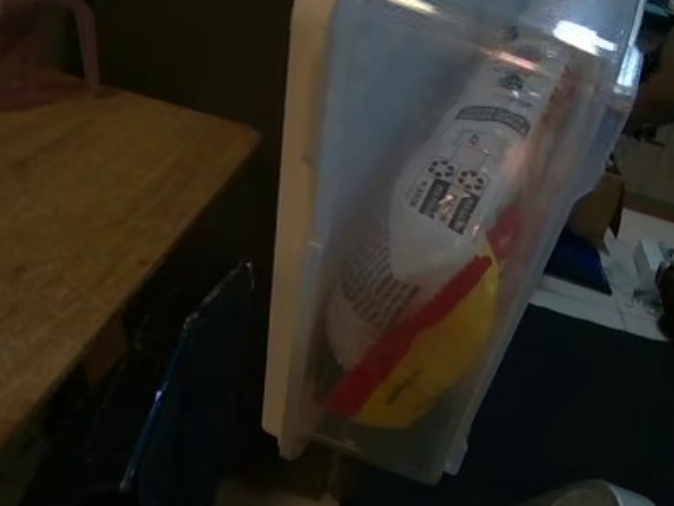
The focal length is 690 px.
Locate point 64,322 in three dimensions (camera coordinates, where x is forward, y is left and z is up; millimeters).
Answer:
(419, 156, -40)

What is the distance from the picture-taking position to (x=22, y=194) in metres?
0.529

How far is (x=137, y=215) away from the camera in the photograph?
0.542m

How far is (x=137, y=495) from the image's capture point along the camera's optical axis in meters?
0.070

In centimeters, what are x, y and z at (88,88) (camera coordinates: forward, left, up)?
(73.1, 25.4, 17.0)

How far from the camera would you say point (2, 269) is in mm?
448

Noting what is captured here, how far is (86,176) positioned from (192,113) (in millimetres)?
205

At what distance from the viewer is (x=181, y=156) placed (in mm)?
652

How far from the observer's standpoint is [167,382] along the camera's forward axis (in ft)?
0.256

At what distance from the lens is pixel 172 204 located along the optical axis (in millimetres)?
570

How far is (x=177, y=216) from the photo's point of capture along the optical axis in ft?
1.824

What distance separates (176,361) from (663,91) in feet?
1.549

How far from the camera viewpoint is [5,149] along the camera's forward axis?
58.1 cm

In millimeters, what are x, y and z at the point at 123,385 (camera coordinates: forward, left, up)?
(78, 23, -14)
